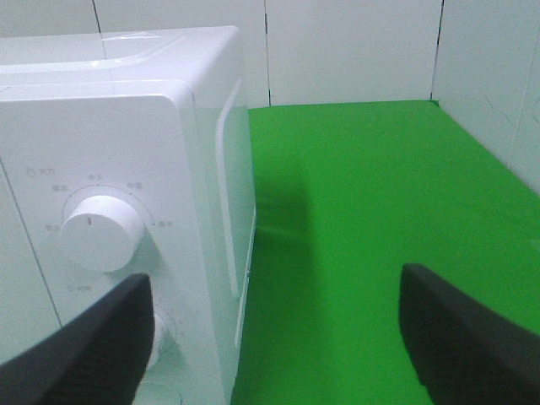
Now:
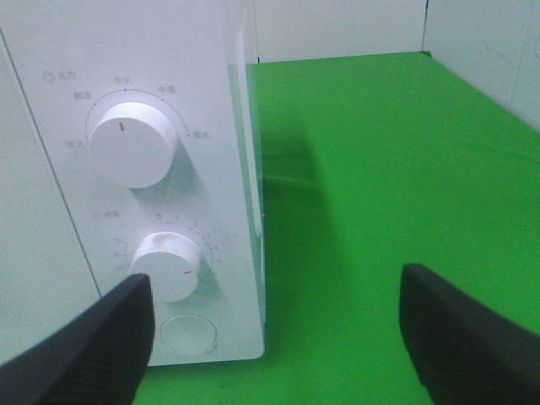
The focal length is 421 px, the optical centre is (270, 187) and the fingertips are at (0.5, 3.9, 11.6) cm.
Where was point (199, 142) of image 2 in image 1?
[163, 230]
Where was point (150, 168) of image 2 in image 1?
[114, 256]
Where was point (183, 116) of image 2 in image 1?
[149, 207]
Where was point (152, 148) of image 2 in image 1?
[116, 240]
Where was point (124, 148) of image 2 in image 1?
[91, 239]
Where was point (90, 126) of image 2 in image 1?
[65, 215]
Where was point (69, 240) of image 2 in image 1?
[46, 307]
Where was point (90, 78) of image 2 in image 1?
[67, 174]
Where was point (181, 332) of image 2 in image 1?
[148, 397]
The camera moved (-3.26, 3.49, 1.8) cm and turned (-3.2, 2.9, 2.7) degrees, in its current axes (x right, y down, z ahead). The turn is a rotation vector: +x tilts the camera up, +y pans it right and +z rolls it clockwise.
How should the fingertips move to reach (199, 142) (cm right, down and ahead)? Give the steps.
Same point in image 1: (163, 230)
Lens distortion: small
With the camera's turn undone = (163, 230) rotated by (3.2, -2.9, -2.7) degrees = (142, 212)
Parallax in y = 212 - 142 = 70 px
Pixels from centre = 212 - 187 = 25 px
Depth = (focal length * move down - pixels from centre * move ahead) / parallax = (421 * 3.49 - 25 * 1.8) / 70 = (1469.29 - 45) / 70 = 1424.29 / 70 = 20.3 cm
Right of the camera = (x - centre x) * depth / focal length = (199 - 270) * 20.3 / 421 = -3.4 cm
Down from the camera = (y - centre y) * depth / focal length = (142 - 187) * 20.3 / 421 = -2.2 cm
Offset = (right, down, depth) - fingertips = (-3.4, -2.2, 20.3) - (0.5, 3.9, 11.6) = (-3.9, -6.1, 8.7) cm
Would the fingertips close on that exact spot? no
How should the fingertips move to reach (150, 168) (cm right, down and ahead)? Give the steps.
Same point in image 1: (114, 256)
Lens distortion: small
With the camera's turn undone = (114, 256) rotated by (3.2, -2.9, -2.7) degrees = (94, 241)
Parallax in y = 241 - 168 = 73 px
Pixels from centre = 241 - 187 = 54 px
Depth = (focal length * move down - pixels from centre * move ahead) / parallax = (421 * 3.49 - 54 * 1.8) / 73 = (1469.29 - 97.2) / 73 = 1372.09 / 73 = 18.8 cm
Right of the camera = (x - centre x) * depth / focal length = (150 - 270) * 18.8 / 421 = -5.4 cm
Down from the camera = (y - centre y) * depth / focal length = (168 - 187) * 18.8 / 421 = -0.8 cm
Offset = (right, down, depth) - fingertips = (-5.4, -0.8, 18.8) - (0.5, 3.9, 11.6) = (-5.9, -4.7, 7.2) cm
Would the fingertips close on that exact spot? no
